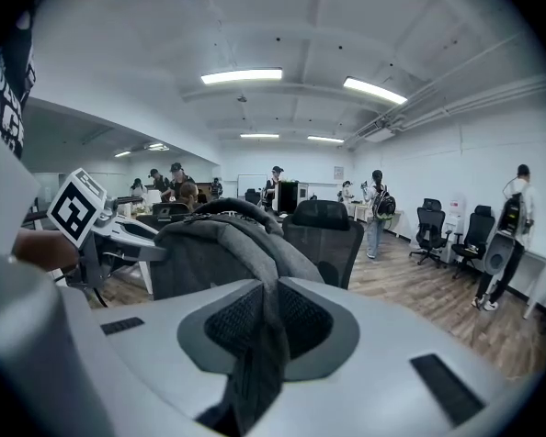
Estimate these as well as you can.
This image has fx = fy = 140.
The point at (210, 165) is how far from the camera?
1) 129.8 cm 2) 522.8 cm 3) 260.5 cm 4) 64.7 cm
2)
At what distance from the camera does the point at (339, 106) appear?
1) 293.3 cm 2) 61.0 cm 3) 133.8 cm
1)
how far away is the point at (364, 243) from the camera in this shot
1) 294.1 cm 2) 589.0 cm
1)
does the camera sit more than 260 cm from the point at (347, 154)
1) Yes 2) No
1)
